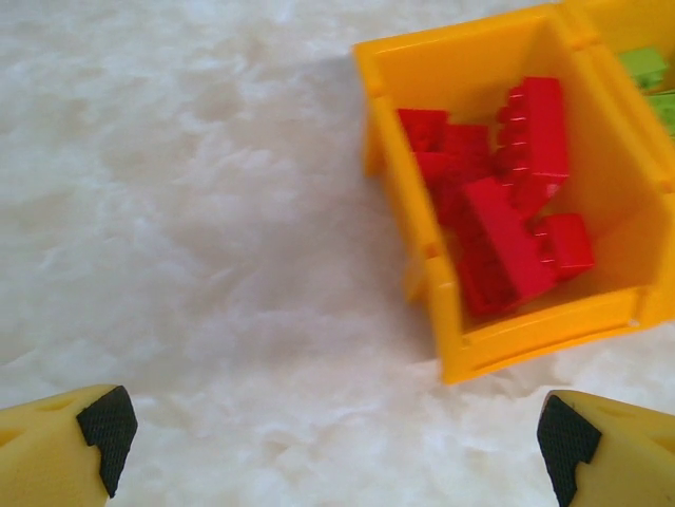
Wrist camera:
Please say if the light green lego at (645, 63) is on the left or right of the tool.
Hmm, right.
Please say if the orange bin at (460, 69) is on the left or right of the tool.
Hmm, right.
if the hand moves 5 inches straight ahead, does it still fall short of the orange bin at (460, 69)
yes
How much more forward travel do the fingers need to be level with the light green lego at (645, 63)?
22.5 centimeters ahead.
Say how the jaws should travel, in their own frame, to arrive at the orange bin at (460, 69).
Using the gripper's own axes, the move from the fingertips to the orange bin at (460, 69) is 7.4 centimeters right, 6.5 centimeters up and 19.6 centimeters forward.
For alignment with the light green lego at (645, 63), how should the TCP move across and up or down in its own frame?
Move the gripper 20.1 centimeters right and 6.7 centimeters up.
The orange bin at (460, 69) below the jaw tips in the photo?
No.
